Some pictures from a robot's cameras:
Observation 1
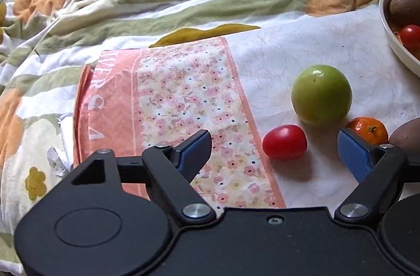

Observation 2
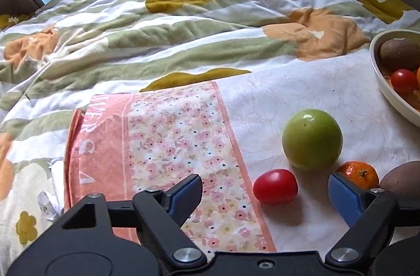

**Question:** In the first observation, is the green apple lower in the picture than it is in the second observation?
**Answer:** no

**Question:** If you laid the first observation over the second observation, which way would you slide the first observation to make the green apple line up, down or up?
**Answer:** down

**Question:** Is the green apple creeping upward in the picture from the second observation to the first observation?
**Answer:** yes

